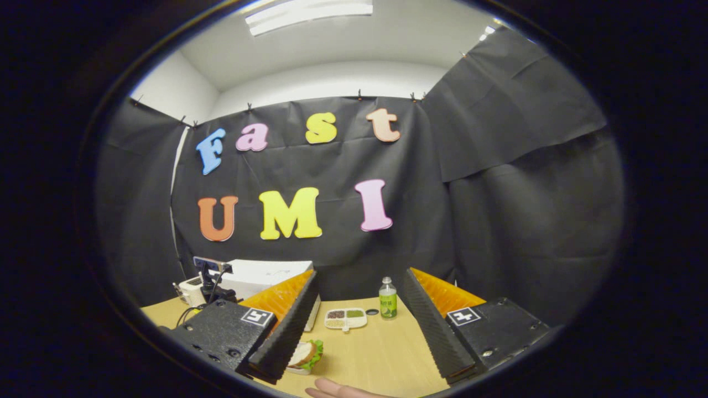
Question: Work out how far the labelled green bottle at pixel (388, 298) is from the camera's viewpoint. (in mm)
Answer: I'd say 519 mm.

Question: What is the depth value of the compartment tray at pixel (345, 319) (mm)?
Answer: I'd estimate 540 mm.

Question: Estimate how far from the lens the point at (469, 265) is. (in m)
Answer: It's roughly 0.702 m from the lens.

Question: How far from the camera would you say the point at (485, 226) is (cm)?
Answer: The depth is 62.0 cm.

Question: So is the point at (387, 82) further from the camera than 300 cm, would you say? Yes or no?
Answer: No.

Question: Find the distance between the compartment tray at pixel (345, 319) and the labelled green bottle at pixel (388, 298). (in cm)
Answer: approx 19.8 cm

